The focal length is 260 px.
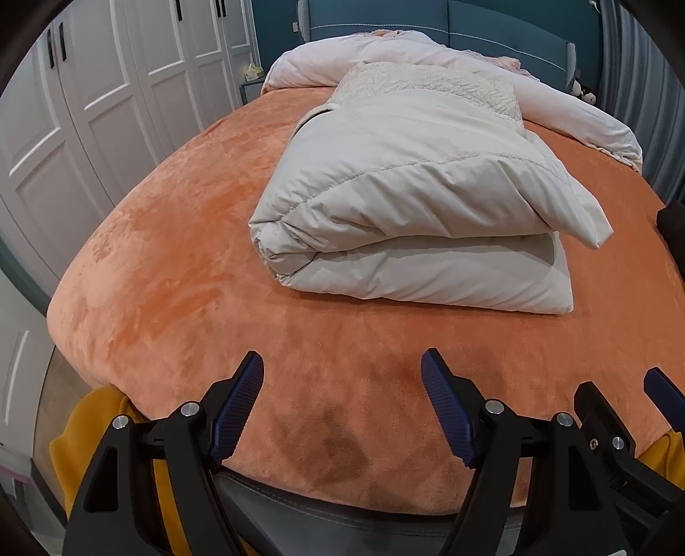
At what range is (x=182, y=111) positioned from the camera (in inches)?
40.32

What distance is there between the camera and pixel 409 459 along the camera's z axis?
0.15 m

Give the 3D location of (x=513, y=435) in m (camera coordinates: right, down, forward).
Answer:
(0.050, 0.043, 0.058)

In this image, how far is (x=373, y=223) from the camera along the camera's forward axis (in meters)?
0.15

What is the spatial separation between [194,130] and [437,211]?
1632 millimetres

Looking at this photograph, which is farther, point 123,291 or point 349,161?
point 123,291

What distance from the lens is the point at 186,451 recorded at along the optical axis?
0.05 m

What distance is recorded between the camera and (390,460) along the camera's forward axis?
14.8 cm

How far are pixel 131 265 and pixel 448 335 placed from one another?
362 millimetres

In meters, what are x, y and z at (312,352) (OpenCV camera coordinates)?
(-0.024, 0.047, 0.193)

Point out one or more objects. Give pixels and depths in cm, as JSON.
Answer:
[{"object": "orange bed cover", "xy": [171, 265], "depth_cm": 25.2}, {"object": "cream padded coat", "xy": [410, 205], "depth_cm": 14.2}]

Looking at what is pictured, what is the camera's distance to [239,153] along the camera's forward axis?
0.43m

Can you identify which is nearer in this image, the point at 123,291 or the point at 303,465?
the point at 303,465

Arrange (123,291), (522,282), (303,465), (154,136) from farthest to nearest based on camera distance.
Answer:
(154,136) > (123,291) > (522,282) > (303,465)

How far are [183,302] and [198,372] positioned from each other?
0.252 ft

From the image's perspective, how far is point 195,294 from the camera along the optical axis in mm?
226

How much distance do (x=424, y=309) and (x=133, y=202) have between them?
1.681ft

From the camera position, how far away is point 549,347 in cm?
18.2
